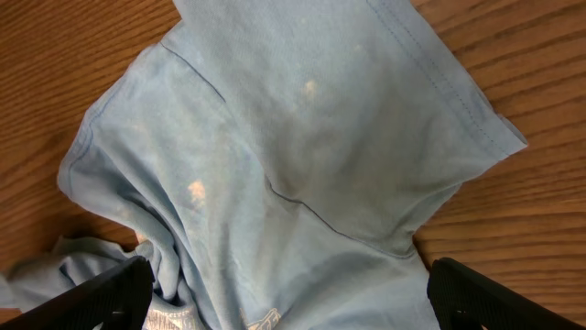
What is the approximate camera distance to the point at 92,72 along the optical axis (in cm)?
20.9

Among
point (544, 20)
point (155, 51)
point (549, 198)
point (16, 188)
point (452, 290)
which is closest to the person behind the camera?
point (452, 290)

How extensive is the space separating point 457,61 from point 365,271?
13.8 centimetres

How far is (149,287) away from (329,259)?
133 millimetres

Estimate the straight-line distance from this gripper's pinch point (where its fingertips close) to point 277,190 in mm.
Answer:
105

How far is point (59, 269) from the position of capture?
248 millimetres

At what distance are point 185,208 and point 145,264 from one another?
0.134 metres

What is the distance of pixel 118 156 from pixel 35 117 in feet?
0.267

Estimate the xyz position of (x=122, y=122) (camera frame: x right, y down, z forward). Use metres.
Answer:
(-0.122, -0.030, 0.214)

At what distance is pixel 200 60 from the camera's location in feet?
0.607

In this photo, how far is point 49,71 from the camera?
21.8cm

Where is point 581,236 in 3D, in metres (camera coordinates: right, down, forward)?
(0.158, 0.040, 0.160)

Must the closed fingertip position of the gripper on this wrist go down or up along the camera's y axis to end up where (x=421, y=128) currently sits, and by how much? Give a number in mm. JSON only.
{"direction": "up", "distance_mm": 54}

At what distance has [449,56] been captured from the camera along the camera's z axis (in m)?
0.150

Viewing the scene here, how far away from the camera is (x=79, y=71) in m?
0.211

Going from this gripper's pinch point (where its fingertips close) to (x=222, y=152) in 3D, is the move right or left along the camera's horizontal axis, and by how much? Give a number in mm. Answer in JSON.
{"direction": "left", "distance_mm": 46}

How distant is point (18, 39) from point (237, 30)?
0.175m

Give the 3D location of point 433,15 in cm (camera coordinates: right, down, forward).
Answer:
(7.1, -7.4, 14.7)

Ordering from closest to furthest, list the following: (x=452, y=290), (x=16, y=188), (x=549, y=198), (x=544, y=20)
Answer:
(x=452, y=290) < (x=544, y=20) < (x=549, y=198) < (x=16, y=188)

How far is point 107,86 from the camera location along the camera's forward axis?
0.209 meters

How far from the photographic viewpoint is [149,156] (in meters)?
0.217

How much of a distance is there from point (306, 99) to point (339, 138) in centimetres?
3.0

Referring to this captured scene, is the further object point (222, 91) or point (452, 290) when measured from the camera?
point (222, 91)

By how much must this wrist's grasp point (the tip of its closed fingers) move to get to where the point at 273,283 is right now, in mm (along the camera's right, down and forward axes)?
(-13, 55, 126)

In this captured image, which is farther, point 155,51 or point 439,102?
point 155,51

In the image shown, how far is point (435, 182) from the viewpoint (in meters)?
0.171

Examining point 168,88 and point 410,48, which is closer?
point 410,48
